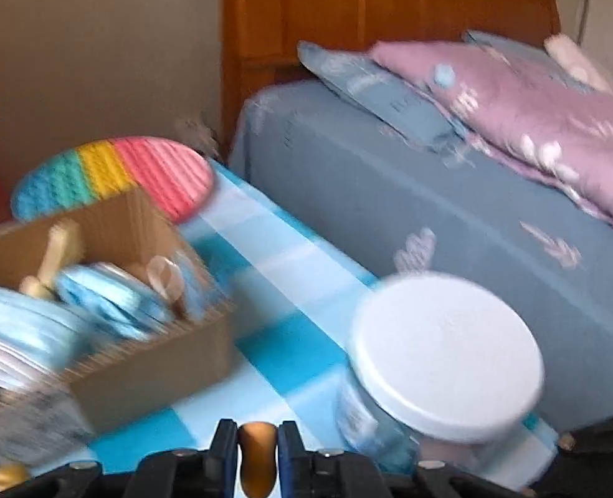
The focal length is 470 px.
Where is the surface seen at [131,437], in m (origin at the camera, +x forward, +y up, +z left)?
(0.228, -0.102, 0.097)

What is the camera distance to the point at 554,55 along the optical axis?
1427 mm

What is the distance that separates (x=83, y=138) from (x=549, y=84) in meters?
1.133

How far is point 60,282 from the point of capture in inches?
10.52

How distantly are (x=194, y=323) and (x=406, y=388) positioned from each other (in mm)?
104

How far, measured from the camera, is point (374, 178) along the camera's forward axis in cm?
80.7

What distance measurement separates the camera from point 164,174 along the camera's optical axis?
0.444m

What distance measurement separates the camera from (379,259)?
848 mm

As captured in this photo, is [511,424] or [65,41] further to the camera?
[65,41]

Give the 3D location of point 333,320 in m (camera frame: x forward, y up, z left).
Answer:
(0.320, -0.049, -0.019)

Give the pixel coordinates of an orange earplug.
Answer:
[254, 465]

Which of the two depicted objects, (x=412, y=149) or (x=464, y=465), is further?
(x=412, y=149)

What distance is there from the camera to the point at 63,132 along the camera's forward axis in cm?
99.3

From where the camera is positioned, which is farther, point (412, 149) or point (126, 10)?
point (126, 10)

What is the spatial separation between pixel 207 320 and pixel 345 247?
2.312ft

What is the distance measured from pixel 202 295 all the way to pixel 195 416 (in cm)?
7.0

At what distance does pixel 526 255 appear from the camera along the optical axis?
0.618 metres

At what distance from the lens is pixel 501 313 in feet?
0.772
